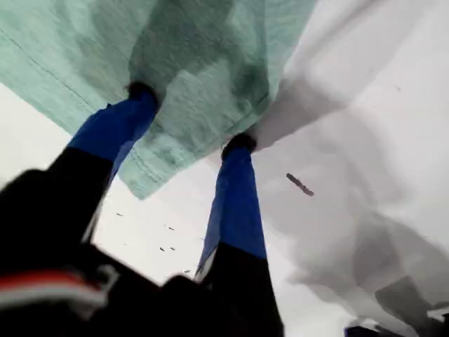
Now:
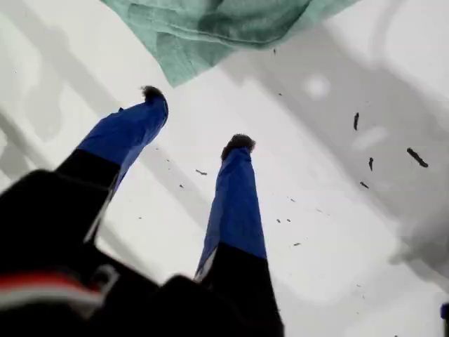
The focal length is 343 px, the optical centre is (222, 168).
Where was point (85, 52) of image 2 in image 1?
out of view
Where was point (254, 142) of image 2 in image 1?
hidden
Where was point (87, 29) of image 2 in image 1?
out of view
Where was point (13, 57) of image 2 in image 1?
out of view
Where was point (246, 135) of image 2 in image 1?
hidden
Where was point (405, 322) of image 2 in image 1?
out of view
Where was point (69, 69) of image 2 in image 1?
out of view
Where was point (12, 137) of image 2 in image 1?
out of view
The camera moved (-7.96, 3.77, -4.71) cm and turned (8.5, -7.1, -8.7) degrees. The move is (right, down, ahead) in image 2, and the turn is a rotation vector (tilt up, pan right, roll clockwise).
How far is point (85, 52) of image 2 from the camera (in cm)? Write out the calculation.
Match in image 1: out of view, so can't triangulate
Estimated depth ≈ 26.9 cm
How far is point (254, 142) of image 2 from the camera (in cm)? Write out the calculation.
Match in image 1: hidden, so can't triangulate
Estimated depth ≈ 24.6 cm
